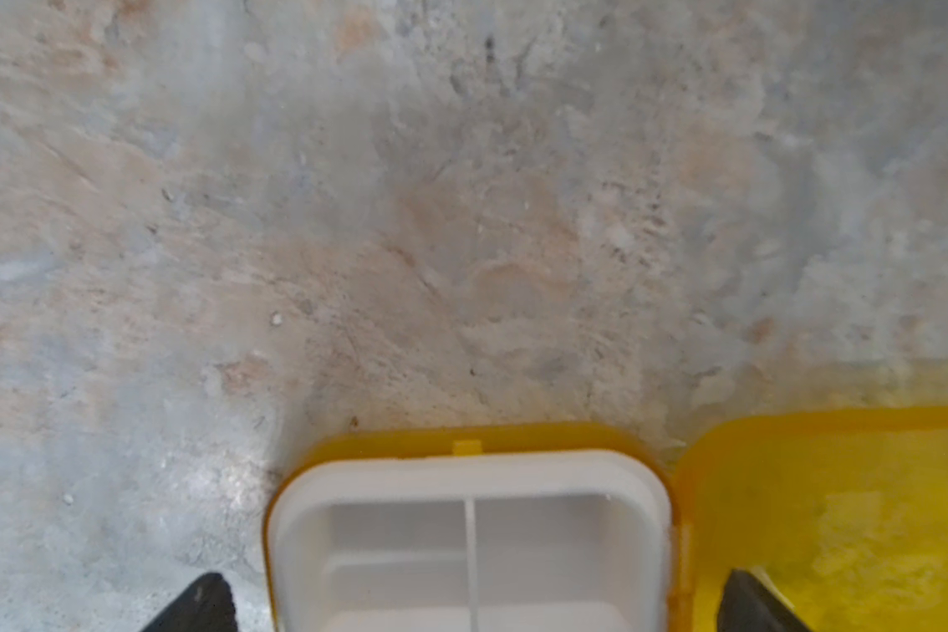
left or right from the jaws to the lid at (x=912, y=522) ... Right.
the lid at (x=912, y=522) along-axis offset from the jaw tips ... 0.016m.
